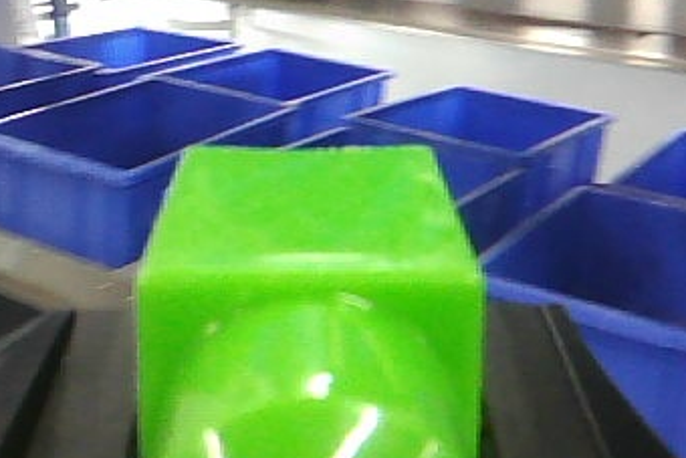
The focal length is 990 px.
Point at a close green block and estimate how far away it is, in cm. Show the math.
Pixel: (313, 398)
Edge pixels: (140, 382), (483, 382)
Apparent span = 483 - 140 = 343 px
True span: about 3.1 cm
Depth = focal length * true span / apparent span = 990 * 3.1 / 343 = 8.9 cm
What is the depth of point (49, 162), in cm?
158.1
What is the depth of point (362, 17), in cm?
102.2
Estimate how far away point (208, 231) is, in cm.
9.8
